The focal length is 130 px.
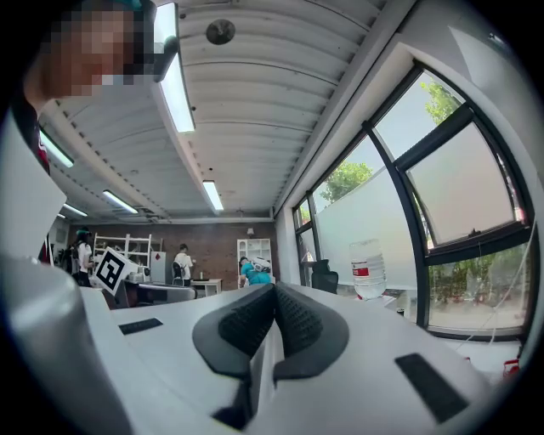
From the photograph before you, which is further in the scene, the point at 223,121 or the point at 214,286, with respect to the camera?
the point at 214,286

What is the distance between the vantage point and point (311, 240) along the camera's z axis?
9.478 feet

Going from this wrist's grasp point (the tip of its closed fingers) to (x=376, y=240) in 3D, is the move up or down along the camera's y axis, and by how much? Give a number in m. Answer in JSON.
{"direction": "down", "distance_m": 0.119}

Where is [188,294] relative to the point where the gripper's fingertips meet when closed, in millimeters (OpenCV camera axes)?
(-147, 88, 83)

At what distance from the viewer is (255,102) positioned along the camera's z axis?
124.9 cm

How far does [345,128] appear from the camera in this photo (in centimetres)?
130.1

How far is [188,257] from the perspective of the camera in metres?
3.252

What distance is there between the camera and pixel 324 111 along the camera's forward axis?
1357 mm

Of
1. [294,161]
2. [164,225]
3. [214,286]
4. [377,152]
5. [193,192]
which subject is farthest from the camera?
[164,225]

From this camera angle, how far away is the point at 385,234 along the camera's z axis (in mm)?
1136

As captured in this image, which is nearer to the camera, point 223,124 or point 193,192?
point 223,124

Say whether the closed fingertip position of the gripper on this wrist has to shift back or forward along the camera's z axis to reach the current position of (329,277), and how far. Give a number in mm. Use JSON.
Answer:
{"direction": "forward", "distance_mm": 1284}

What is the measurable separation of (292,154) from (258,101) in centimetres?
109.5

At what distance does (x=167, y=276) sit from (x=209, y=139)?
12.338 ft

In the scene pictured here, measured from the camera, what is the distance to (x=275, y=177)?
2.787 meters

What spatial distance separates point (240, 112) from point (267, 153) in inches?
33.42

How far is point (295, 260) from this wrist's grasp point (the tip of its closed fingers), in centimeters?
348.0

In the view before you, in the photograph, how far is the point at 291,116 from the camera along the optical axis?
147.7 cm

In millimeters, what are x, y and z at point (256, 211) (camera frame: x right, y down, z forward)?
(-567, -211, 4407)

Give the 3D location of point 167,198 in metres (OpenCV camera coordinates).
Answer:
(-2.920, -0.526, 2.985)

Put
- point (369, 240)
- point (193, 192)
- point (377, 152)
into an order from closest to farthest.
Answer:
point (369, 240) → point (377, 152) → point (193, 192)

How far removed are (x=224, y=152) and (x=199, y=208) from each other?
2516 millimetres

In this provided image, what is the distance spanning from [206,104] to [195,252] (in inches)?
155.80

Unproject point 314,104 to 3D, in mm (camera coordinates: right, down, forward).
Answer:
(532, -1457, 1293)

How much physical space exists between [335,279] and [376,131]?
1817 mm

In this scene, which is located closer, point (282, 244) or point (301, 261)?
point (301, 261)

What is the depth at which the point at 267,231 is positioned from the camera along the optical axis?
4343 millimetres
